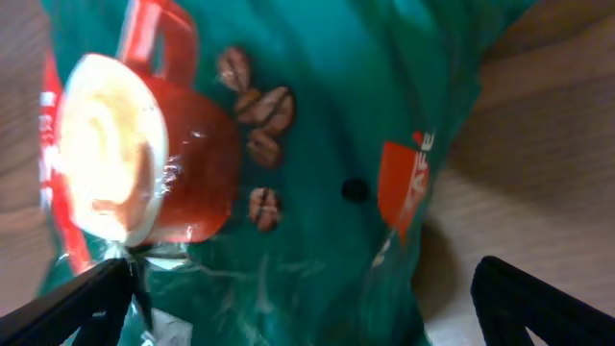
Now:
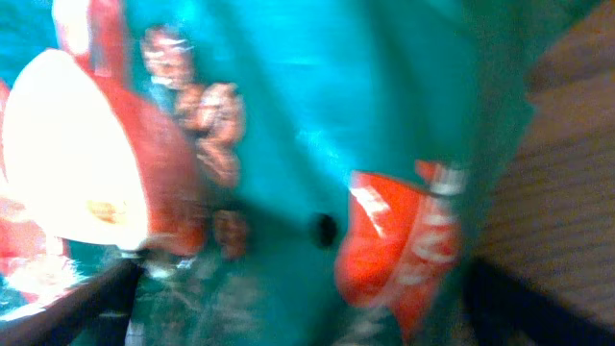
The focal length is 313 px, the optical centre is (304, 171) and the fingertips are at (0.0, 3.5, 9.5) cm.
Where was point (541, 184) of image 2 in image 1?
[486, 135]
